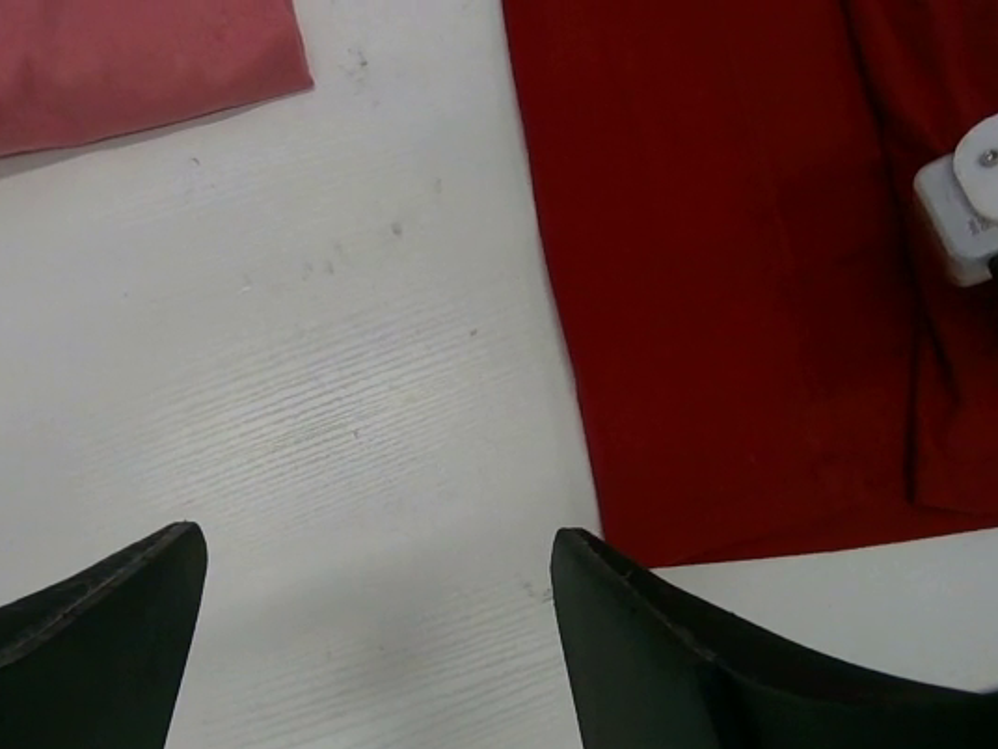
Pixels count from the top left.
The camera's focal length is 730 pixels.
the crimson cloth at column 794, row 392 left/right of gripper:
right
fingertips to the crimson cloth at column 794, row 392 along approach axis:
6.7 inches
